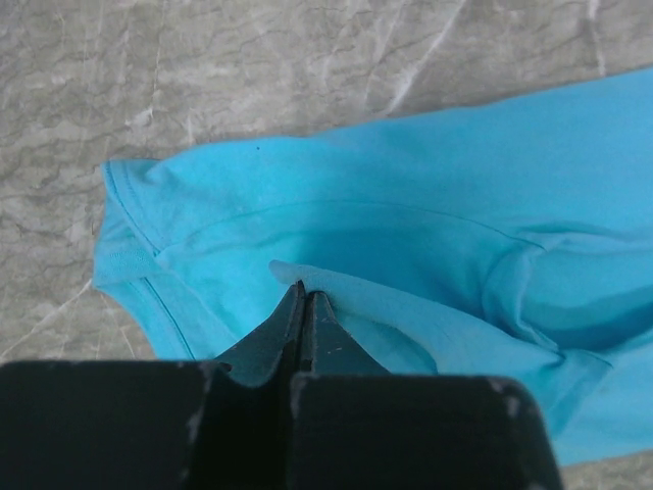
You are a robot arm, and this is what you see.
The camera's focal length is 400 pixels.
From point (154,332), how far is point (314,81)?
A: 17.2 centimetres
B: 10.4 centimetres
A
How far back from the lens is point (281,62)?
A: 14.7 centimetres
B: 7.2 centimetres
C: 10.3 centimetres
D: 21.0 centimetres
D
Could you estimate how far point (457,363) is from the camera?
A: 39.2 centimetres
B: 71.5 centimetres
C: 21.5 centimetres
C
